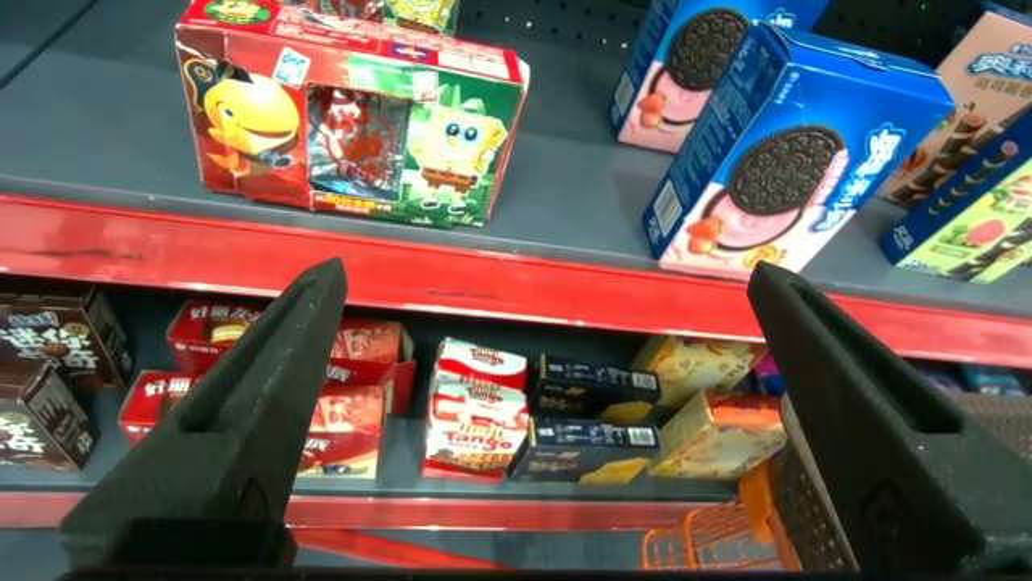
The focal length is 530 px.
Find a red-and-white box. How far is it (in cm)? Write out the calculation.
Location: (478, 417)
Opposite edges: (430, 406), (528, 416)
Size in the image = sqrt((528 - 430)^2 + (416 - 406)^2) = 99 px
Physical size: about 10.4 cm
Depth = focal length * physical size / size in the image = 530 * 10.4 / 99 = 55.7 cm
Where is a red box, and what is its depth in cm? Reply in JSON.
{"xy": [371, 354], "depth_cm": 58.7}
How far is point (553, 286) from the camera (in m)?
0.339
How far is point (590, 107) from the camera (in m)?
0.477
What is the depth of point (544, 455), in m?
0.602
